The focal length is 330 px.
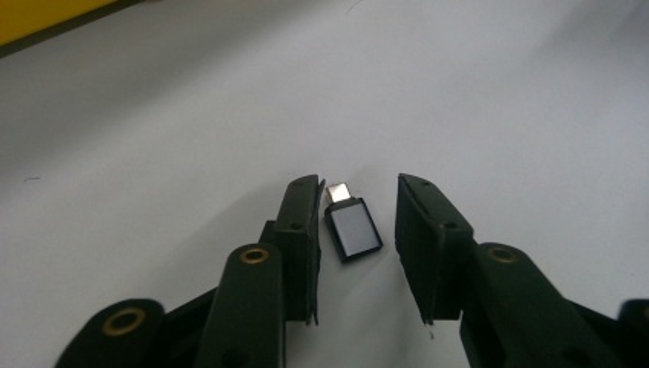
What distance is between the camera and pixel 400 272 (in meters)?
0.11

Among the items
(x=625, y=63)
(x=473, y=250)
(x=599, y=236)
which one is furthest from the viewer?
(x=625, y=63)

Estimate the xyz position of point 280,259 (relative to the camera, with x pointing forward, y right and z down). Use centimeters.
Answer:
(6.7, -0.9, 1.5)

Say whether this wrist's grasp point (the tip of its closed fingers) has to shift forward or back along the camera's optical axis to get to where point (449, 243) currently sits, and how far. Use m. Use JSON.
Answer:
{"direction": "back", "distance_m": 0.044}

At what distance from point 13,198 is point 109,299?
0.05m

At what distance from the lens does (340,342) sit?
99mm

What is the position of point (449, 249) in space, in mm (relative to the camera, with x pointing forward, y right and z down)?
(70, 26, 14)

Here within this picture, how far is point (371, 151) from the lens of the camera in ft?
0.43

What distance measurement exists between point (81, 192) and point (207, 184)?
0.04m

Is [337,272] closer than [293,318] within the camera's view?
No

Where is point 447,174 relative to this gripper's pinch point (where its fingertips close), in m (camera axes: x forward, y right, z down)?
(0.016, 0.038, -0.011)

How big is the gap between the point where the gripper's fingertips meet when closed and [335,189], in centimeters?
1.0

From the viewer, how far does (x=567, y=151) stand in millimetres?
141

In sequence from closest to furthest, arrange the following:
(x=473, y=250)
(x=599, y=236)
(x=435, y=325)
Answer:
(x=473, y=250) < (x=435, y=325) < (x=599, y=236)

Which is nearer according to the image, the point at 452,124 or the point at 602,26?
the point at 452,124

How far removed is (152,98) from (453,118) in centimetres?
12.5

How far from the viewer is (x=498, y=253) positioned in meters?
0.07

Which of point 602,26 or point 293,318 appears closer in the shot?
point 293,318

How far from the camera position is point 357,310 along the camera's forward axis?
103 millimetres

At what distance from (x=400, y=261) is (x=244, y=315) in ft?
0.23

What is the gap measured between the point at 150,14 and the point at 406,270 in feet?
0.52

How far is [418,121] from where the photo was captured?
141 mm

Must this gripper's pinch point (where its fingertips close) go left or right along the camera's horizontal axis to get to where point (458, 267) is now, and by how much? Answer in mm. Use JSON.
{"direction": "right", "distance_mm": 19}

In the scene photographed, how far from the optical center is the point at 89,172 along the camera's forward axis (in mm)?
115

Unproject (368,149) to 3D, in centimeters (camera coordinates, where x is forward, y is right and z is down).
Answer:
(13.1, 1.7, -1.4)

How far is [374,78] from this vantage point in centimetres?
14.9

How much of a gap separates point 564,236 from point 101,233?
0.529 feet
